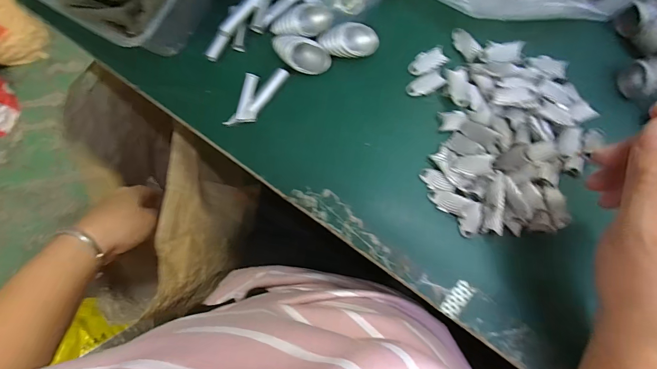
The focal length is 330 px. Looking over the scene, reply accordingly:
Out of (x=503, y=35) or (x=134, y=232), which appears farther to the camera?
(x=134, y=232)

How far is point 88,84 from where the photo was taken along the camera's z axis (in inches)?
17.73

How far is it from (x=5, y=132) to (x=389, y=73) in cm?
142.1

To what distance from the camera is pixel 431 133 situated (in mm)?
277

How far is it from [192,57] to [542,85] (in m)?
0.29

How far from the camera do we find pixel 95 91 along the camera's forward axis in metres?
0.46

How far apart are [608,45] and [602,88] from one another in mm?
34

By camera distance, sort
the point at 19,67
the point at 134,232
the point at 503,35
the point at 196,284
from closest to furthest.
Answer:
1. the point at 503,35
2. the point at 134,232
3. the point at 196,284
4. the point at 19,67

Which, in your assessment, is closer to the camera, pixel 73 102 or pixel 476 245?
pixel 476 245

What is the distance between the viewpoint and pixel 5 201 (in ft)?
3.66

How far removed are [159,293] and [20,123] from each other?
118.4 centimetres

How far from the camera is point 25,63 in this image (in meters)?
1.15

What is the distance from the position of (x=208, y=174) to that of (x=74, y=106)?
0.18 meters

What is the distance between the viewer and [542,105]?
247 mm

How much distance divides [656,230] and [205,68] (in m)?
0.33

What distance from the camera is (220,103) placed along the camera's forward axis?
0.33 metres

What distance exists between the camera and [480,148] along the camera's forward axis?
9.77 inches

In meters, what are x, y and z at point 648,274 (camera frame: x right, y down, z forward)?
(0.148, 0.042, 0.155)

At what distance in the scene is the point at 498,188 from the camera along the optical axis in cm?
24.3

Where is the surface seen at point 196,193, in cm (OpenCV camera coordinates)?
(-16.1, 1.1, 40.8)

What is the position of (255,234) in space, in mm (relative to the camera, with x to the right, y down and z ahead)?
(-97, 67, 448)

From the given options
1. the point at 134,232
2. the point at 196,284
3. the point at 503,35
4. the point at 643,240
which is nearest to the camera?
the point at 643,240

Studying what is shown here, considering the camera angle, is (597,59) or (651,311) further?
(597,59)
